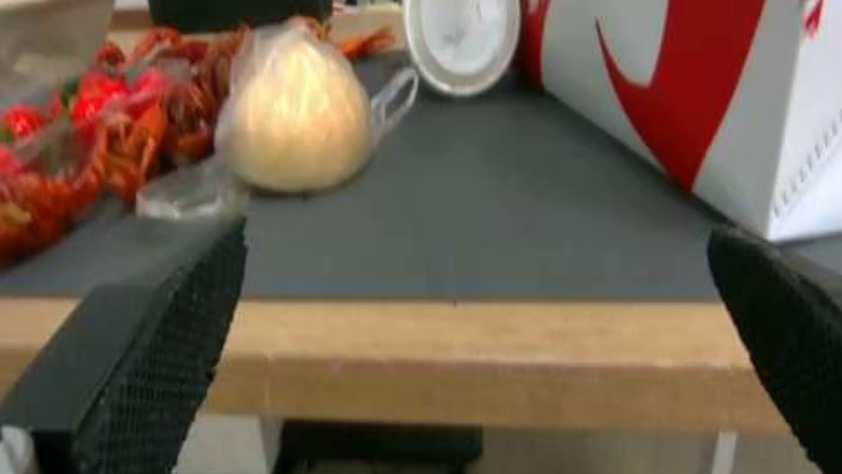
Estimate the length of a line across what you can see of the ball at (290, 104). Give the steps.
True size: about 8.1 cm
Endpoints: (224, 104), (370, 104)
Apparent size = 370 - 224 = 146 px
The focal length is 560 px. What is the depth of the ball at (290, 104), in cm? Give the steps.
Distance = focal length * true size / apparent size = 560 * 8.1 / 146 = 31.1 cm
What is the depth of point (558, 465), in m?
1.171
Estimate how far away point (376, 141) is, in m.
0.364
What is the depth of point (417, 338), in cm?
20.3
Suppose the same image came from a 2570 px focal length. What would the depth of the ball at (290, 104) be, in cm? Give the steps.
Distance = focal length * true size / apparent size = 2570 * 8.1 / 146 = 142.6 cm
